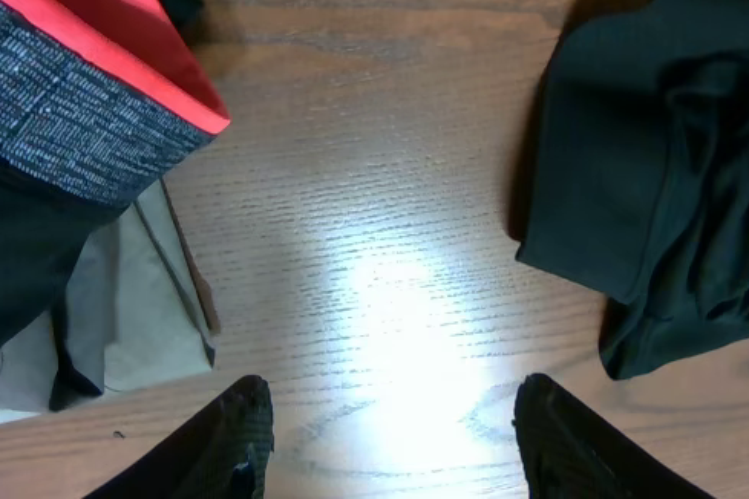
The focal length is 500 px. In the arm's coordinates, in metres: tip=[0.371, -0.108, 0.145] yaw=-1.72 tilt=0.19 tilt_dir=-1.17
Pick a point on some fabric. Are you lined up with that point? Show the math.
Fabric: at (706, 195)
Going straight down, the gripper lands at: (341, 182)
Gap right in the picture ≈ 0.171 m
Gap up in the picture ≈ -0.004 m
Picture right, in the arm's axes = (cos(yaw), sin(yaw)) = (cos(-1.72), sin(-1.72)) = (-0.149, -0.989)
Picture up, in the arm's axes = (-sin(yaw), cos(yaw)) = (0.989, -0.149)
Move = gap right · picture right + gap up · picture up = 0.171 · (-0.149, -0.989) + (-0.004) · (0.989, -0.149) = (-0.029, -0.169) m
Target = tip + move = (0.371, -0.108) + (-0.029, -0.169) = (0.342, -0.277) m
Distance to move = √((-0.029)² + (-0.169)²) = 0.171 m
Lined up (within 0.02 m)? 0.171 ≥ 0.02, so no
